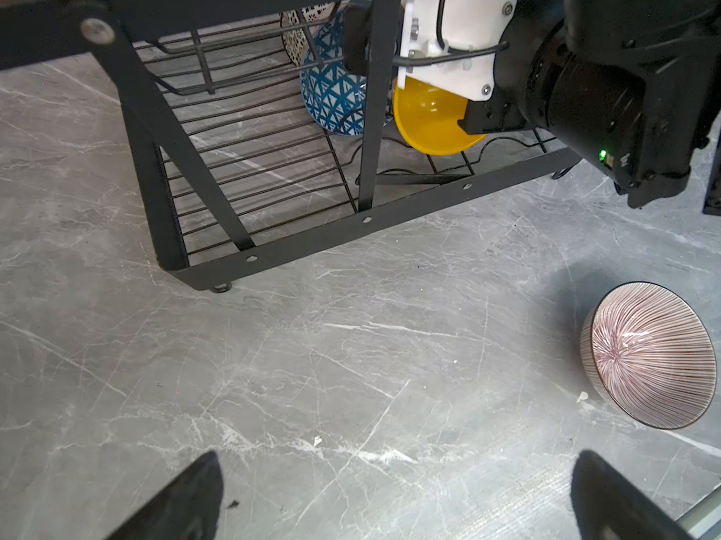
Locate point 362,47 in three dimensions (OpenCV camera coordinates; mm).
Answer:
(2, -110, 191)

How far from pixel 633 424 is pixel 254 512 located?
338 mm

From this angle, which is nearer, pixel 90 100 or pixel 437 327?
pixel 437 327

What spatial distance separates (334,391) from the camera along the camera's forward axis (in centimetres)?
31.7

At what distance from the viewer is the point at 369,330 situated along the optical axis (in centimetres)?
33.3

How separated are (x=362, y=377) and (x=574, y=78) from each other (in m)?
0.26

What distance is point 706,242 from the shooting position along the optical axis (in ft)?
1.20

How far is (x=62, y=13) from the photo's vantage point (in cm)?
11.8

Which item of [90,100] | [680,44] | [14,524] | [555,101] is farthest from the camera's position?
[90,100]

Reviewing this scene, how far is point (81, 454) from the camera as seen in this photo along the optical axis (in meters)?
0.30

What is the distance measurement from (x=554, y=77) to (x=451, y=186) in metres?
0.13

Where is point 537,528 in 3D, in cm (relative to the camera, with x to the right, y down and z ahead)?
(14.8, 20.3, 28.8)

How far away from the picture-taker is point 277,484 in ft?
0.97

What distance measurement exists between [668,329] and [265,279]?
37.2 cm

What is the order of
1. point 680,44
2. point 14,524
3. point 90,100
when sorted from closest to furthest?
point 680,44
point 14,524
point 90,100

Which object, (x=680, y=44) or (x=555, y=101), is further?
(x=555, y=101)

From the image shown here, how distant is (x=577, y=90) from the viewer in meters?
0.16

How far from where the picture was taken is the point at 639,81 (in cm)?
13.8

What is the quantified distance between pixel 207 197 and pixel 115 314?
0.18 meters

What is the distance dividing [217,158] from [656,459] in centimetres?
49.4

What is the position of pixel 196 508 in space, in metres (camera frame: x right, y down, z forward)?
(-0.035, 0.049, 0.084)

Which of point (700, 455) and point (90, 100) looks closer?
point (700, 455)

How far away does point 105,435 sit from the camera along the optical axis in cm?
30.6
